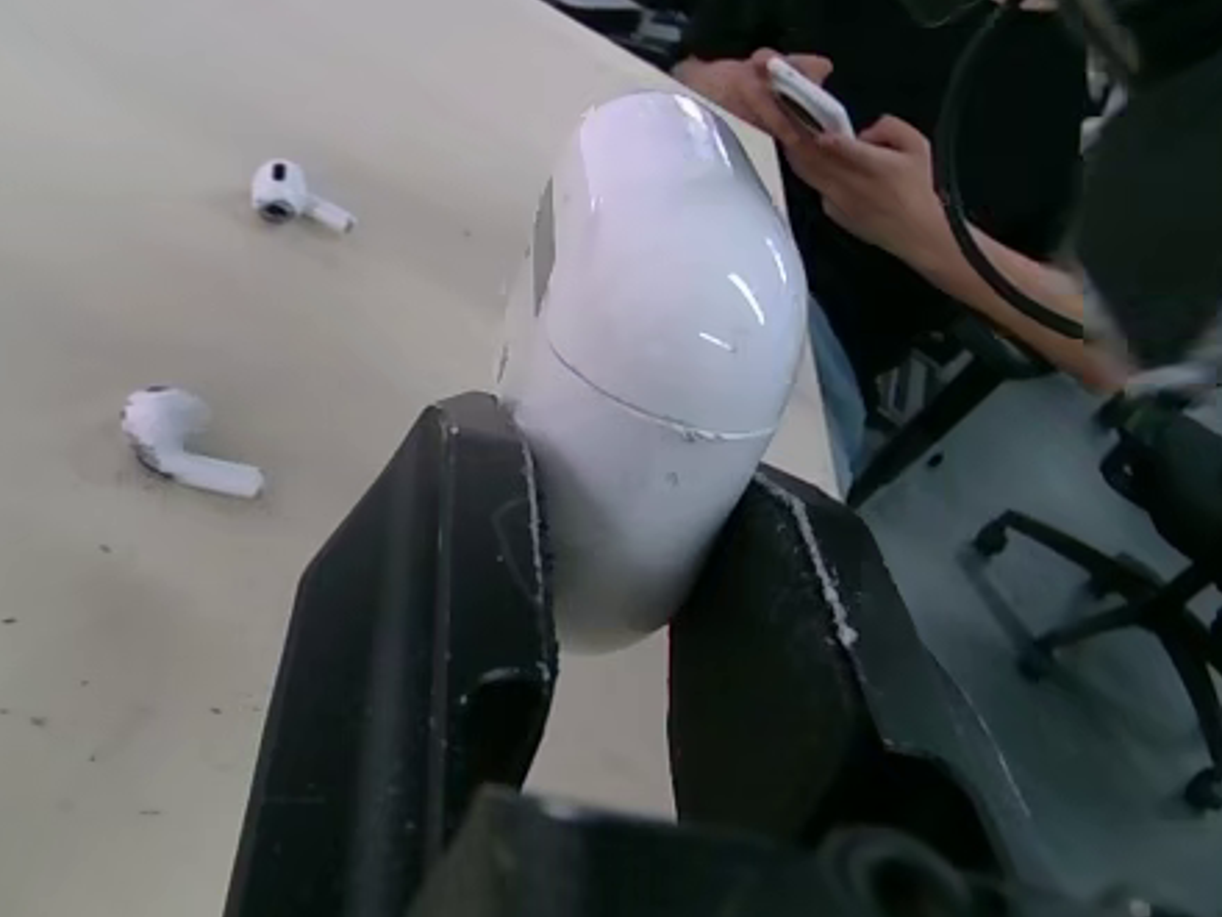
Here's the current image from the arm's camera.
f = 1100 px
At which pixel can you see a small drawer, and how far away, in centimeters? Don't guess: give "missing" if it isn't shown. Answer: missing
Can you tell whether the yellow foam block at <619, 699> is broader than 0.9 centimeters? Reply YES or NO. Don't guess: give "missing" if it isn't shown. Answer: missing
